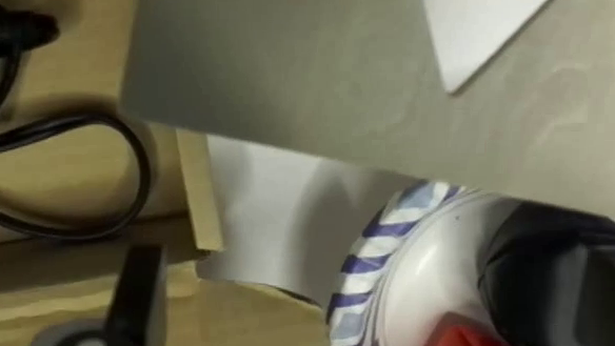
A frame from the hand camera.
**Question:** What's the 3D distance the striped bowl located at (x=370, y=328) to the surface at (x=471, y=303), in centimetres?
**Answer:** 4.7

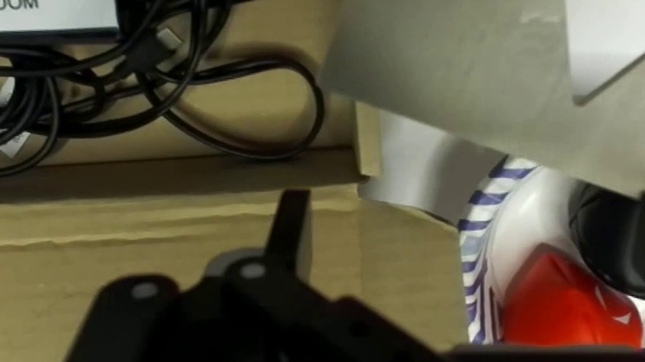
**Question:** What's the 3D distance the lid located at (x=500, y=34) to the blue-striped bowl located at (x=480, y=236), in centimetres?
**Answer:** 13.3

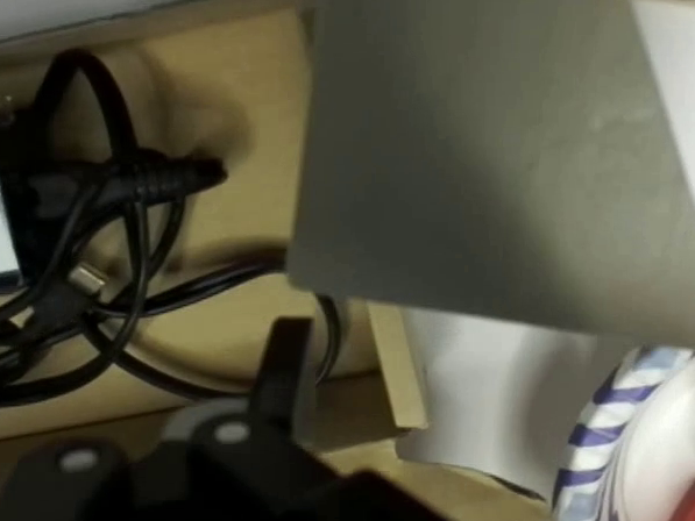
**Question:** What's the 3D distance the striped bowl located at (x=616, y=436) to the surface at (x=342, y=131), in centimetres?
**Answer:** 14.6

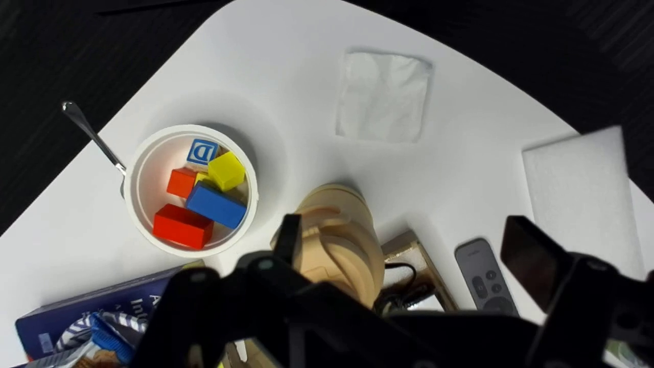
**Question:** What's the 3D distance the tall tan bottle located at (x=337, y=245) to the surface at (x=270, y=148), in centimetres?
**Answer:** 24.6

